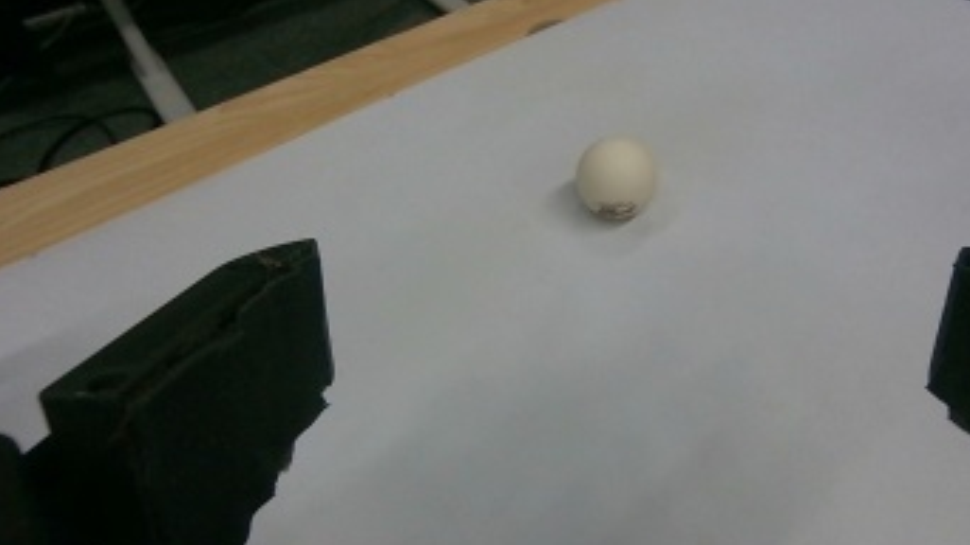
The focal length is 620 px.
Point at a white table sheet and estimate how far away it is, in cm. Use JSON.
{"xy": [633, 410], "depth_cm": 24.5}
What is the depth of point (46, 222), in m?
0.342
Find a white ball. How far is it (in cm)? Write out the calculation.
Location: (616, 166)
Opposite edges: (616, 137), (616, 219)
Apparent size = 219 − 137 = 82 px
Real size ≈ 4.0 cm
Distance from the camera = focal length × real size / apparent size = 620 × 4.0 / 82 = 30.2 cm
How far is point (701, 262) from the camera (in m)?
0.297
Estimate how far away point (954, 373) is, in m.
0.076
